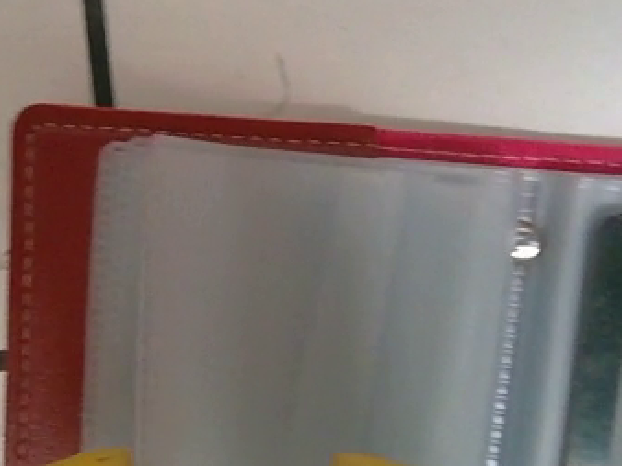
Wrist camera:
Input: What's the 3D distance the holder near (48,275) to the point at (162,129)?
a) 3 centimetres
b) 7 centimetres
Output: a) 3 centimetres
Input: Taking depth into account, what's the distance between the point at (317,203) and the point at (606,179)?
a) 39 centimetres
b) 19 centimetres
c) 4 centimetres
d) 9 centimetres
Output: c) 4 centimetres
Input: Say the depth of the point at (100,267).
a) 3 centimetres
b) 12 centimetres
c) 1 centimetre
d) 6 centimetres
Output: b) 12 centimetres
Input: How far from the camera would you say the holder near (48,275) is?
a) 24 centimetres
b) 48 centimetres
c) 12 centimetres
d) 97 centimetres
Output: c) 12 centimetres
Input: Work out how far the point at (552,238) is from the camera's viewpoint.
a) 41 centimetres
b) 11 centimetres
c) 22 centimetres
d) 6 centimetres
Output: b) 11 centimetres
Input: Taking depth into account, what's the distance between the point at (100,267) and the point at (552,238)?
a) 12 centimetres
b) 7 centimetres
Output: b) 7 centimetres
